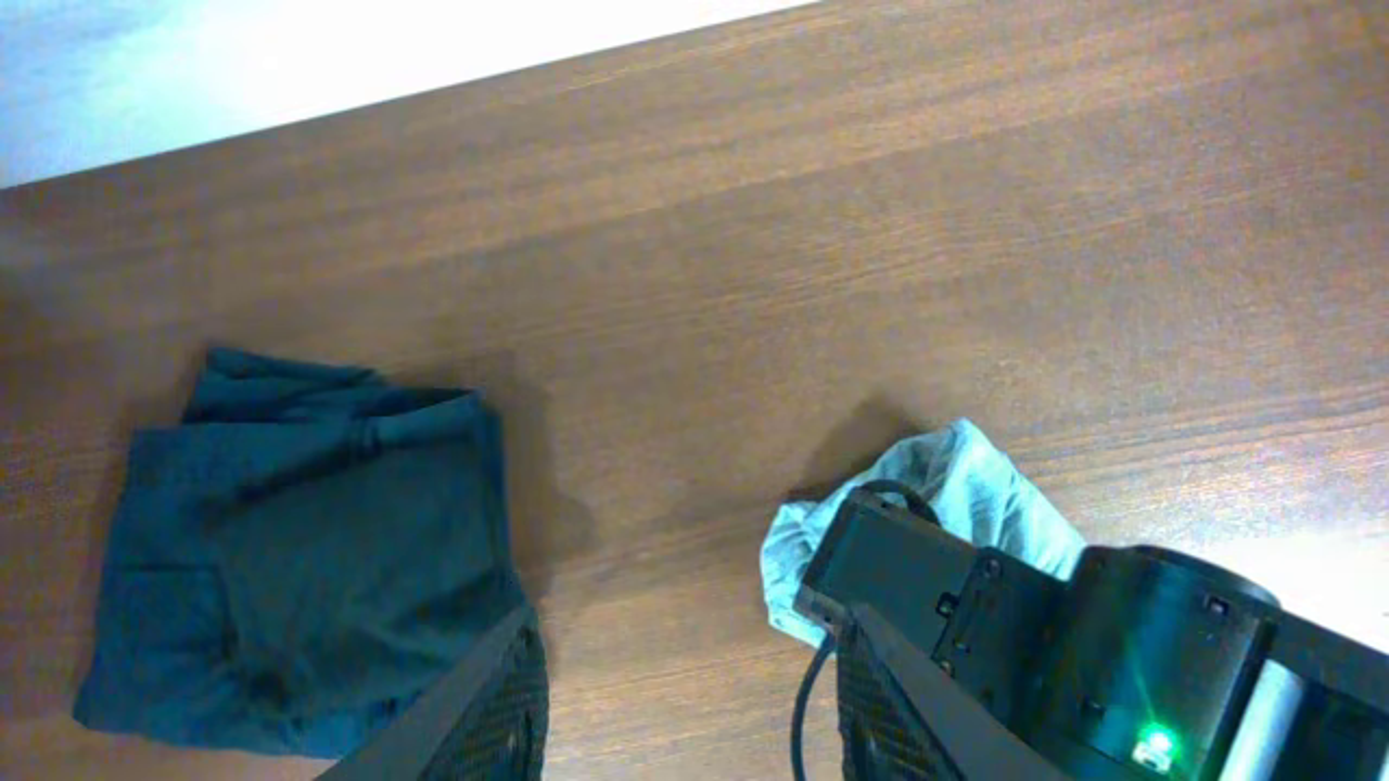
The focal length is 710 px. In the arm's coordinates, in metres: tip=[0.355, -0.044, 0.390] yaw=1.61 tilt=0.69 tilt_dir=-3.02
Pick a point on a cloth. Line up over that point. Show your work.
Cloth: pixel (947, 463)
Where the gripper would land: (731, 571)
Offset right in the image ≈ 0.141 m
Offset up in the image ≈ 0.071 m
Image right, in the arm's axes = (cos(yaw), sin(yaw)) = (cos(1.61), sin(1.61)) = (-0.039, 0.999)
Image up, in the arm's axes = (-sin(yaw), cos(yaw)) = (-0.999, -0.039)
Move = offset right × image right + offset up × image up = 0.141 × (-0.039, 0.999) + 0.071 × (-0.999, -0.039) = (-0.076, 0.138) m
Target = tip + move = (0.355, -0.044) + (-0.076, 0.138) = (0.279, 0.094) m
Distance to move = √((-0.076)² + 0.138²) = 0.158 m
Lined up before the move (within 0.02 m)? 0.158 ≥ 0.02, so no
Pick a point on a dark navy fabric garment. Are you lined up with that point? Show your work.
Dark navy fabric garment: pixel (311, 578)
Where the gripper would land: (731, 571)
Offset right in the image ≈ -0.253 m
Offset up in the image ≈ -0.007 m
Image right, in the arm's axes = (cos(yaw), sin(yaw)) = (cos(1.61), sin(1.61)) = (-0.039, 0.999)
Image up, in the arm's axes = (-sin(yaw), cos(yaw)) = (-0.999, -0.039)
Move = offset right × image right + offset up × image up = -0.253 × (-0.039, 0.999) + (-0.007) × (-0.999, -0.039) = (0.017, -0.252) m
Target = tip + move = (0.355, -0.044) + (0.017, -0.252) = (0.372, -0.296) m
Distance to move = √(0.017² + (-0.252)²) = 0.253 m
Lined up (within 0.02 m)? 0.253 ≥ 0.02, so no
